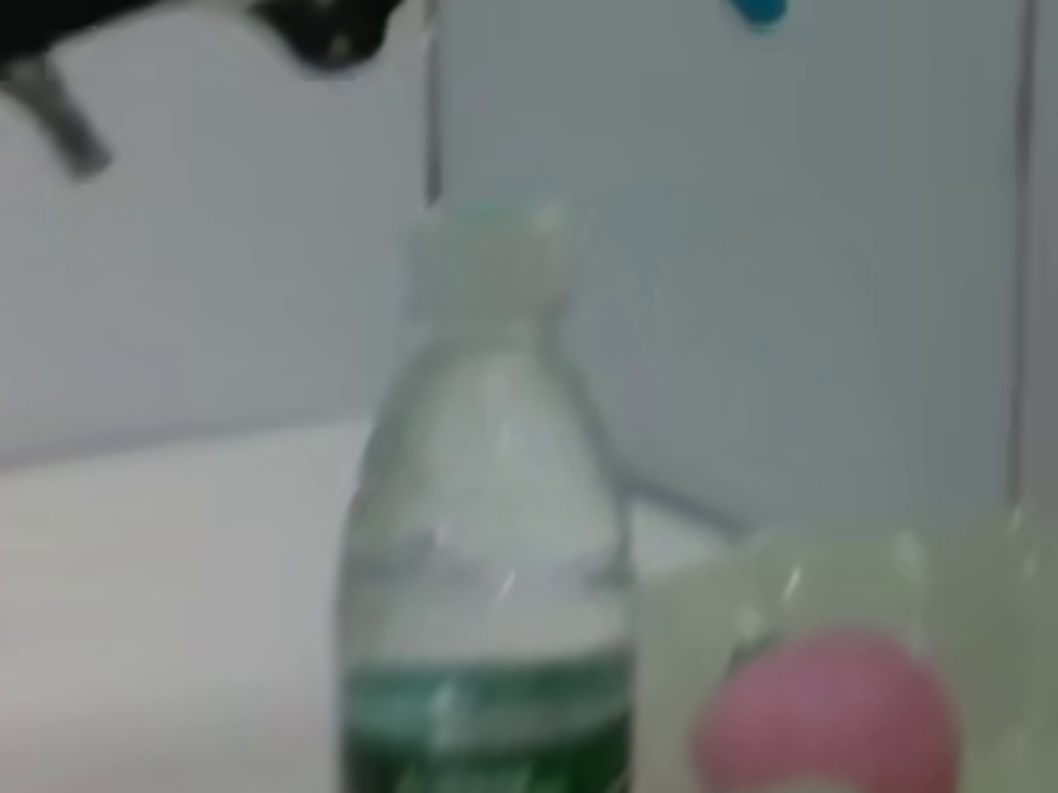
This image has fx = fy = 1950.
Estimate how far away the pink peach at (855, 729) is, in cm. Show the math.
Real size ≈ 5.9 cm
Endpoints: (719, 692), (959, 758)
Size in pixels = √((959 − 719)² + (758 − 692)²) = 249 px
Distance = focal length × real size / size in pixels = 1950 × 5.9 / 249 = 46.2 cm
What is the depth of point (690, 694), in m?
0.510
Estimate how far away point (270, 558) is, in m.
0.726
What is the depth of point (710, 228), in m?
0.755
